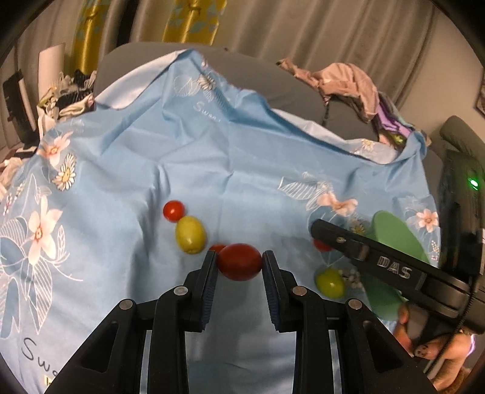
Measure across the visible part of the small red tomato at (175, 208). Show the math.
Physical span ≈ 2.8 cm
Opposite edges: (165, 218), (182, 203)
Span in the image = √((182 - 165)² + (218 - 203)²) = 23 px
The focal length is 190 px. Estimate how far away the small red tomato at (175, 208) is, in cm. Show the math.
Depth = focal length · physical span / span in the image = 190 · 2.8 / 23 = 23.1 cm
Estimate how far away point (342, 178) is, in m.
0.440
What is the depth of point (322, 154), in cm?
50.8
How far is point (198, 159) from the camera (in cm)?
27.9
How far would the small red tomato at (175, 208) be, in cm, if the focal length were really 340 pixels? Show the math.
Depth = focal length · physical span / span in the image = 340 · 2.8 / 23 = 41.4 cm
